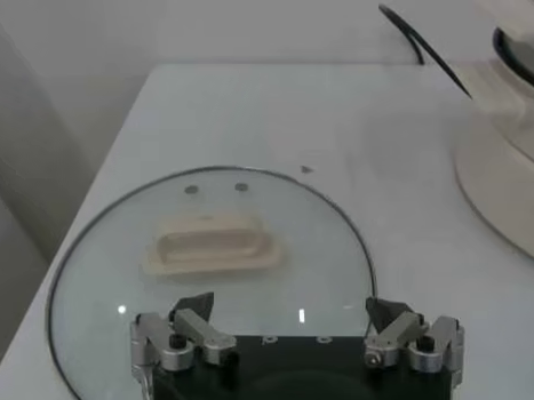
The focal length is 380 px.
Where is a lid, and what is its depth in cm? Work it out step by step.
Position in the image: (226, 231)
Opposite edges: (48, 337), (351, 223)
Apparent size = √((351 − 48)² + (337 − 223)²) = 324 px
Physical size ≈ 28.6 cm
Depth = focal length × physical size ÷ apparent size = 380 × 28.6 ÷ 324 = 33.5 cm
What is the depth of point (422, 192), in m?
0.418
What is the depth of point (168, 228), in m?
0.306
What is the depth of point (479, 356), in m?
0.291
